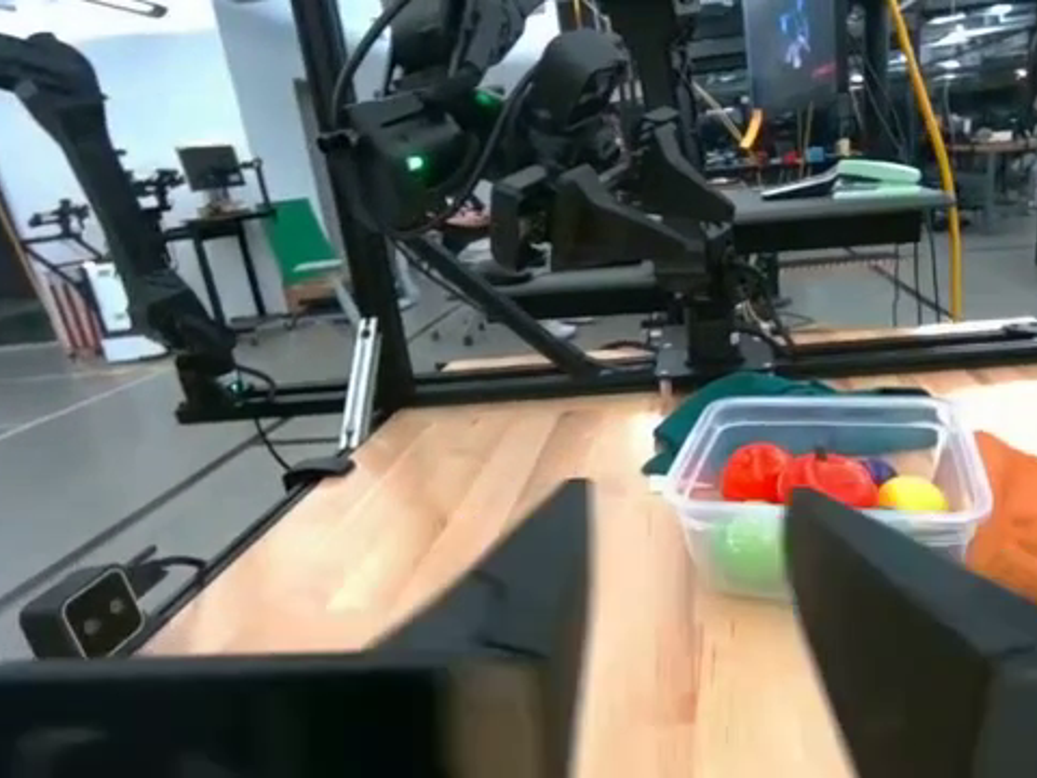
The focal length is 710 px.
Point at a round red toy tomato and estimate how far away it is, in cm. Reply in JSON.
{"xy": [752, 472], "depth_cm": 46.3}
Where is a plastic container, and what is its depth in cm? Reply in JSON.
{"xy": [906, 431], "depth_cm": 48.2}
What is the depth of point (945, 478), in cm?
44.6
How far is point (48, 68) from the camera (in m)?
0.71
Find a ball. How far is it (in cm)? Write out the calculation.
Position in the image: (910, 493)
Edges: (880, 493), (943, 493)
Span in the image = 943 - 880 = 63 px
Physical span ≈ 3.5 cm
Depth = focal length * physical span / span in the image = 710 * 3.5 / 63 = 39.4 cm
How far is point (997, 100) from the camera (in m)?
4.48
